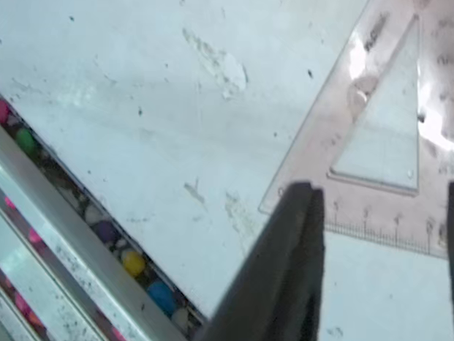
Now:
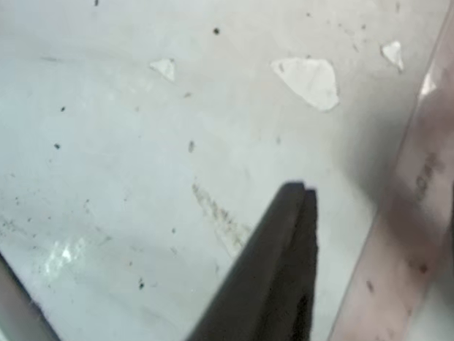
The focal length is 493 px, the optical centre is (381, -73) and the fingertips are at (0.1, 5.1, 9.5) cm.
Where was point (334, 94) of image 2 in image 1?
out of view
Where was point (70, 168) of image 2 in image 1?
[82, 33]
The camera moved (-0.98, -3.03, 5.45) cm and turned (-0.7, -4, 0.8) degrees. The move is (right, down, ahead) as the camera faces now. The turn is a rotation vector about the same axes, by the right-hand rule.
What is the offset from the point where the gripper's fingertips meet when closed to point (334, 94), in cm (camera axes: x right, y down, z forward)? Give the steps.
Match in image 1: out of view, so can't triangulate
Depth by eye ~ 11.1 cm
Right of the camera ~ -1.1 cm
Down from the camera ~ 3.5 cm
From the fingertips = (right, down, depth) - fingertips = (-1.1, 3.5, 11.1) - (0.1, 5.1, 9.5) = (-1.2, -1.6, 1.6) cm
Between the fingers? no
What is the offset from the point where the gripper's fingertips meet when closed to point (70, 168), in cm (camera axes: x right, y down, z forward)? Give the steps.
Match in image 1: (82, 33)
Lens distortion: small
Without the rotation = (82, 33) rotated by (0.7, 4, -0.8) degrees = (129, 27)
Disparity in y = 27 - 168 = -141 px
Pixels from centre = 27 - (-73) = 100 px
Depth = (focal length * move down - pixels from centre * move ahead) / disparity = (493 * (-3.03) - 100 * 5.45) / (-141) = (-1493.79 - 545) / (-141) = -2038.79 / (-141) = 14.5 cm
Right of the camera ~ -9.2 cm
Down from the camera ~ 6.6 cm
From the fingertips = (right, down, depth) - fingertips = (-9.2, 6.6, 14.5) - (0.1, 5.1, 9.5) = (-9.3, 1.5, 5.0) cm
Between the fingers? no
